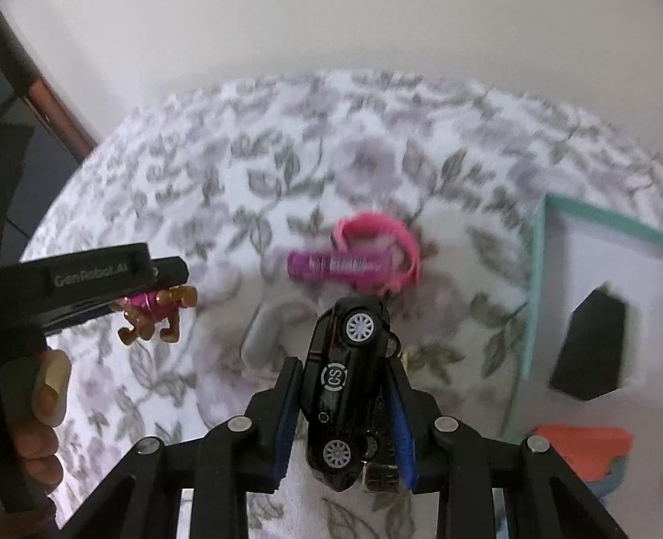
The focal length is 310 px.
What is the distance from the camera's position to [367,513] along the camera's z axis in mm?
133

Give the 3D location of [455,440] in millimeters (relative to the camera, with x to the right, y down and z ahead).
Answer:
(32, 44, 67)

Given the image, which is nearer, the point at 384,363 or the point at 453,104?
the point at 384,363

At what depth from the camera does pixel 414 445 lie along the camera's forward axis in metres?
0.069

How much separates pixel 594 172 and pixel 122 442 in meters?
0.476

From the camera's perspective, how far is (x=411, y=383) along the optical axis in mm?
165

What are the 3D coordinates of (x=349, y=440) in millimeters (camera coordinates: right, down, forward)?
(6, 56, 91)

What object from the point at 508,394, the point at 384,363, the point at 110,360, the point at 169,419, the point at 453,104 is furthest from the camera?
the point at 453,104

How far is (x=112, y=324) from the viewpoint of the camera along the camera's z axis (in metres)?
0.250

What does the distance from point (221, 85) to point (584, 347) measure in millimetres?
609

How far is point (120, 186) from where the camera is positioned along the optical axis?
15.29 inches

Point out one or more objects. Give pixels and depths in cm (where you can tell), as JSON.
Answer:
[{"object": "purple tube", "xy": [339, 267], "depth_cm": 18.5}, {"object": "black angular block", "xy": [591, 348], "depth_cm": 10.7}, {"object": "black toy car", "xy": [344, 383], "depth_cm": 9.6}, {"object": "pink watch band", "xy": [384, 242]}, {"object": "teal-rimmed tray", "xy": [536, 282], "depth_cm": 14.9}, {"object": "grey band", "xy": [273, 333]}]

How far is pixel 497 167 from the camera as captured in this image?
0.220 m

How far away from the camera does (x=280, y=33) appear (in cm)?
36.4

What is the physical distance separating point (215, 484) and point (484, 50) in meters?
0.423

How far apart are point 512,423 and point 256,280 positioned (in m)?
0.196

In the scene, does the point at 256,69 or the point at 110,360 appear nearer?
the point at 110,360

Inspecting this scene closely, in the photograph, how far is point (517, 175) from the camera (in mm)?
213
